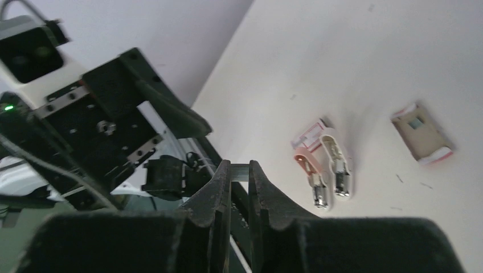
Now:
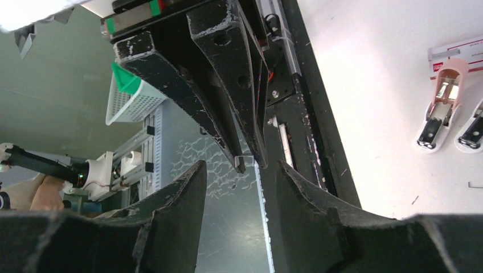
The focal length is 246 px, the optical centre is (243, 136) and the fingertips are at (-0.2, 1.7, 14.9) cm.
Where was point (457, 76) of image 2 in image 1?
[305, 158]
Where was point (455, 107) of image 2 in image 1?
[320, 173]
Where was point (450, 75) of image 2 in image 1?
[303, 158]
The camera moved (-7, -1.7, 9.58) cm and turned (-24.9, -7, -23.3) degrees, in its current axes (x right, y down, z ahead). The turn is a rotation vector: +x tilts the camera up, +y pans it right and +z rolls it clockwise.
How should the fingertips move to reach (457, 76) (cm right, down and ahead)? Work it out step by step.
In image 1: (305, 158)
Lens distortion: small
With the camera's turn undone = (305, 158) rotated by (24.9, 7, 23.3) degrees = (348, 81)
Shift in x = 348 - 457 = -109 px
Pixels from centre = 348 - 243 = 105 px
Depth = (focal length · move right - pixels from centre · move ahead) / shift = (246 · (-7) - 105 · 9.58) / (-109) = (-1722 - 1005.9) / (-109) = -2727.9 / (-109) = 25.0 cm
Right of the camera ≈ 22.1 cm
Down from the camera ≈ -6.2 cm
Offset = (right, down, depth) - fingertips = (22.1, -6.2, 25.0) - (-0.2, 1.7, 14.9) = (22.3, -7.9, 10.1) cm
Between the fingers? no
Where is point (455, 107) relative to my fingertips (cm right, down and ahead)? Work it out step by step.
In image 1: (320, 173)
Lens distortion: small
With the camera's turn undone = (320, 173) rotated by (24.9, 7, 23.3) degrees = (354, 102)
Shift in x = 354 - 455 = -101 px
Pixels from centre = 354 - 243 = 111 px
Depth = (focal length · move right - pixels from centre · move ahead) / shift = (246 · (-7) - 111 · 9.58) / (-101) = (-1722 - 1063.38) / (-101) = -2785.38 / (-101) = 27.6 cm
Right of the camera ≈ 24.1 cm
Down from the camera ≈ -3.3 cm
Offset = (right, down, depth) - fingertips = (24.1, -3.3, 27.6) - (-0.2, 1.7, 14.9) = (24.3, -5.0, 12.7) cm
Between the fingers? no
